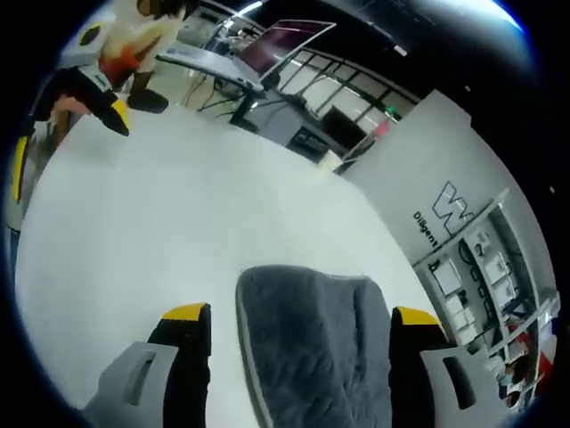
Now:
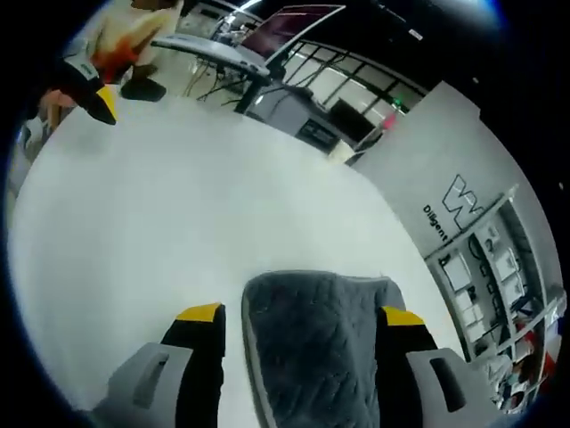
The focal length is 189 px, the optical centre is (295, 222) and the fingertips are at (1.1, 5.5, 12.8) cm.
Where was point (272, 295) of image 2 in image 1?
[260, 288]
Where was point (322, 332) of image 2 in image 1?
[306, 323]
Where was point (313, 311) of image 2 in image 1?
[297, 303]
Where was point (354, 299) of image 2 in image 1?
[334, 294]
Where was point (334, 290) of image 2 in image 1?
[315, 285]
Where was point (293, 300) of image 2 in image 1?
[279, 291]
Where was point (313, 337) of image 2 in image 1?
[298, 327]
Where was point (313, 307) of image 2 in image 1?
[297, 299]
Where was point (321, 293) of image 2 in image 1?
[305, 287]
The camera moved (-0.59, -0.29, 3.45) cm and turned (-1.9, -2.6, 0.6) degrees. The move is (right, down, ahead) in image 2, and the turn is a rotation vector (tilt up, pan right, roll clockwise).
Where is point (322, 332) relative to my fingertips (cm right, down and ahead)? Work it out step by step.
In image 1: (306, 323)
Lens distortion: too large to triangulate
Depth by eye: about 14.2 cm
Right of the camera: about 2.3 cm
Down from the camera: about 9.5 cm
Offset = (right, down, depth) - fingertips = (2.3, 9.5, 14.2) - (1.1, 5.5, 12.8) = (1.2, 4.0, 1.4) cm
Is that point where the fingertips would close? no
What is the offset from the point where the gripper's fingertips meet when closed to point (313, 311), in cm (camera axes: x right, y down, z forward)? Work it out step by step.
In image 1: (297, 303)
Lens distortion: too large to triangulate
Depth by eye: about 15.4 cm
Right of the camera: about 1.6 cm
Down from the camera: about 7.9 cm
Offset = (right, down, depth) - fingertips = (1.6, 7.9, 15.4) - (1.1, 5.5, 12.8) = (0.5, 2.4, 2.6) cm
Is that point where the fingertips would close? no
